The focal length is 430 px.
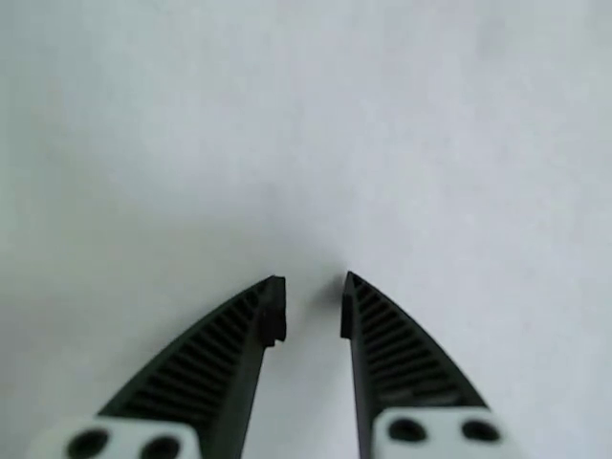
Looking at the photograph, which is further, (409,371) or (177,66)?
(177,66)

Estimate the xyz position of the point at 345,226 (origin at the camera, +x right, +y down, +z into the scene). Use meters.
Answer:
(0.013, -0.001, 0.141)

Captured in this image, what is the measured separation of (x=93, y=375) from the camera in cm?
14.3

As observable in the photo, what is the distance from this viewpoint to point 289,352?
0.15m

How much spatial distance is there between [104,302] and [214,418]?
0.238 ft

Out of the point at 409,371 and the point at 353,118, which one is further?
the point at 353,118

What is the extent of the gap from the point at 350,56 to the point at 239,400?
0.331 feet

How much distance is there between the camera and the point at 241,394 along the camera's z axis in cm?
9.8

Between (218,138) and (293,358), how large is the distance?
7.7 centimetres

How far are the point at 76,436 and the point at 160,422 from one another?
0.54 inches

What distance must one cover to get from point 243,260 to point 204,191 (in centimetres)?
2.5

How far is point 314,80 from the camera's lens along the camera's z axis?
0.431ft

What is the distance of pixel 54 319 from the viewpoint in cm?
13.8

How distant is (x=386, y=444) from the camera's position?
7.3 cm

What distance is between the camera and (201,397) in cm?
8.8

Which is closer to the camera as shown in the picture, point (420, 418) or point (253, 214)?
point (420, 418)

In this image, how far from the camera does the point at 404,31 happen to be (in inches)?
5.17

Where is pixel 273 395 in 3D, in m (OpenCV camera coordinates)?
(-0.012, 0.058, 0.149)

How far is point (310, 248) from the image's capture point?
14.1cm

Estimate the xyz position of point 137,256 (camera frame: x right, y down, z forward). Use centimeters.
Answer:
(-5.4, 0.9, 13.7)

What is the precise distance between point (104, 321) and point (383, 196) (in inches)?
3.90
